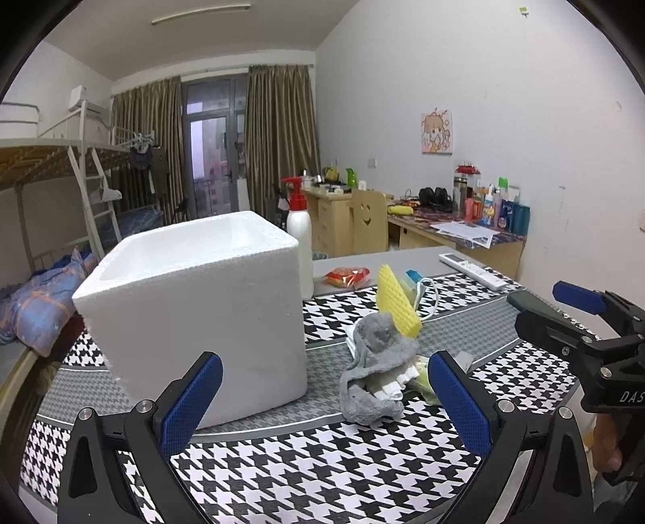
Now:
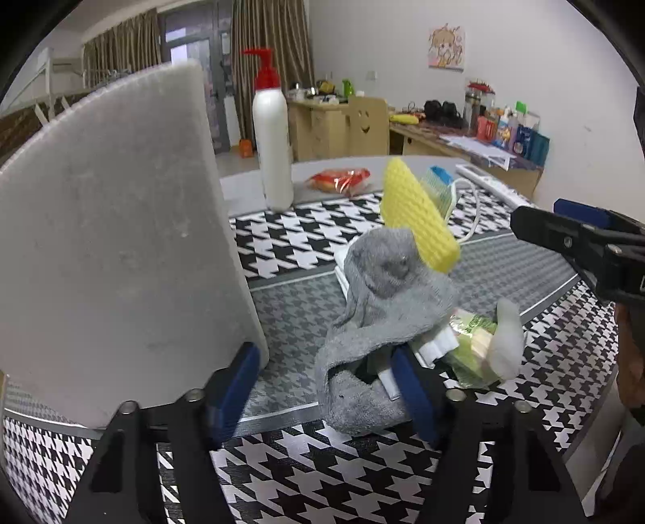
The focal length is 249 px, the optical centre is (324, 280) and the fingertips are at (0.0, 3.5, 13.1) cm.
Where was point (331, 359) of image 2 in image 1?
[348, 377]
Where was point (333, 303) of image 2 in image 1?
[345, 360]
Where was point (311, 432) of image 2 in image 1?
[334, 429]
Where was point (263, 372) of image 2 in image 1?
[302, 398]
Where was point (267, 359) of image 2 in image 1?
[306, 390]
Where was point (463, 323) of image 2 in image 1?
[423, 363]
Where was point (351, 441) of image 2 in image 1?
[358, 433]
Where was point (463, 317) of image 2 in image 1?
[423, 360]
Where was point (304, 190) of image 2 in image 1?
[321, 285]
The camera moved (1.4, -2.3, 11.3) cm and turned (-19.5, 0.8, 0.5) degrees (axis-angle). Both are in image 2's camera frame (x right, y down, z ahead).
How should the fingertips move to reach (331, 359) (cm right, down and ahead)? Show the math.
Match in image 1: (348, 377)
Lens distortion: too large to triangulate
Estimated depth ≈ 10.4 cm
Right of the camera = (x − centre x) × depth / focal length = (331 − 324) × 10.4 / 249 = 0.3 cm
Down from the camera = (y − centre y) × depth / focal length = (359 − 280) × 10.4 / 249 = 3.3 cm
From the fingertips = (right, down, depth) − fingertips = (0.3, 3.3, 10.4) − (0.0, 3.5, 13.1) = (0.3, -0.2, -2.7) cm
Between the fingers? maybe
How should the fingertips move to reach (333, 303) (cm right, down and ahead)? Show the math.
Match in image 1: (345, 360)
Lens distortion: too large to triangulate
Estimated depth ≈ 18.9 cm
Right of the camera = (x − centre x) × depth / focal length = (333 − 324) × 18.9 / 249 = 0.7 cm
Down from the camera = (y − centre y) × depth / focal length = (303 − 280) × 18.9 / 249 = 1.7 cm
From the fingertips = (right, down, depth) − fingertips = (0.7, 1.7, 18.9) − (0.0, 3.5, 13.1) = (0.7, -1.8, 5.8) cm
Between the fingers? no
